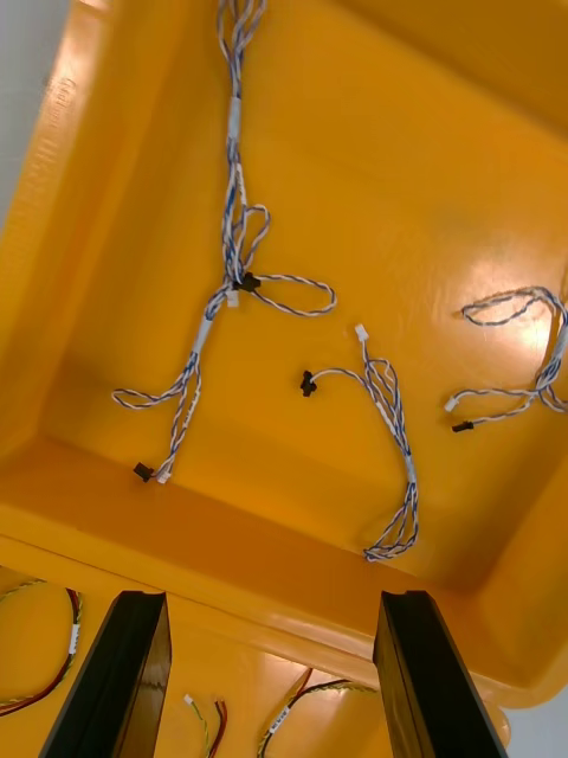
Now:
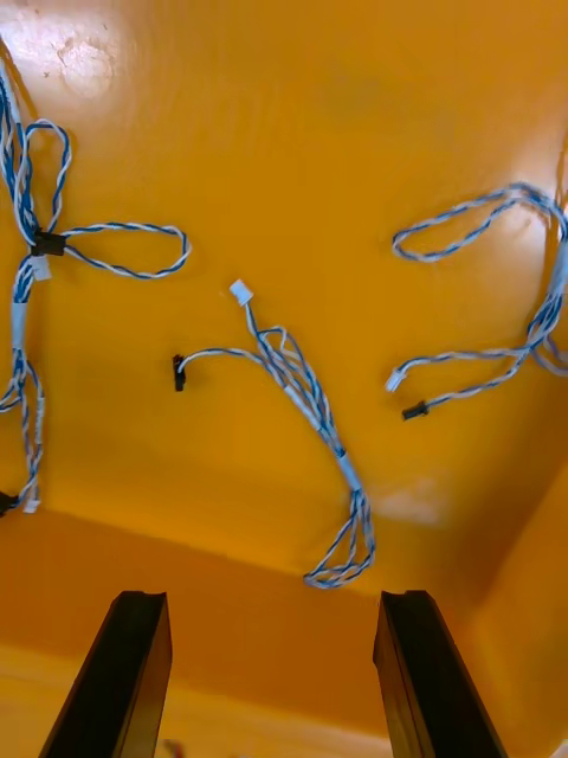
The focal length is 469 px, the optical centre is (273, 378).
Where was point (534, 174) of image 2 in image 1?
[550, 283]
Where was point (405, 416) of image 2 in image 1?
[454, 430]
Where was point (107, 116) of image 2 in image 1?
[297, 208]
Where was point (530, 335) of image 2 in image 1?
[539, 383]
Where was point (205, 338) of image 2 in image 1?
[328, 361]
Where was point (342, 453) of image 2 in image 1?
[409, 453]
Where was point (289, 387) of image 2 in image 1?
[379, 403]
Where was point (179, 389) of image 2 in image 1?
[306, 395]
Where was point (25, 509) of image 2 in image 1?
[159, 480]
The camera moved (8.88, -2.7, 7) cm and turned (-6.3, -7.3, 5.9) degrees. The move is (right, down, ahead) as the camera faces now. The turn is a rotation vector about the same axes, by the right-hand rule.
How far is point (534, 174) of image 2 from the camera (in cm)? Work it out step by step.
Match in image 1: (550, 283)
Lens distortion: small
Corrected for the turn = (550, 283) rotated by (6.3, 7.3, -5.9) degrees = (633, 181)
Shift in x = 633 - 534 = 99 px
Pixels from centre = 633 - 273 = 360 px
Depth = (focal length * move right - pixels from centre * move ahead) / shift = (469 * 8.88 - 360 * 7) / 99 = (4164.72 - 2520) / 99 = 1644.72 / 99 = 16.6 cm
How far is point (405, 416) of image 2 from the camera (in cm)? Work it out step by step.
Match in image 1: (454, 430)
Lens distortion: small
Corrected for the turn = (454, 430) rotated by (6.3, 7.3, -5.9) degrees = (528, 357)
Shift in x = 528 - 405 = 123 px
Pixels from centre = 528 - 273 = 255 px
Depth = (focal length * move right - pixels from centre * move ahead) / shift = (469 * 8.88 - 255 * 7) / 123 = (4164.72 - 1785) / 123 = 2379.72 / 123 = 19.3 cm
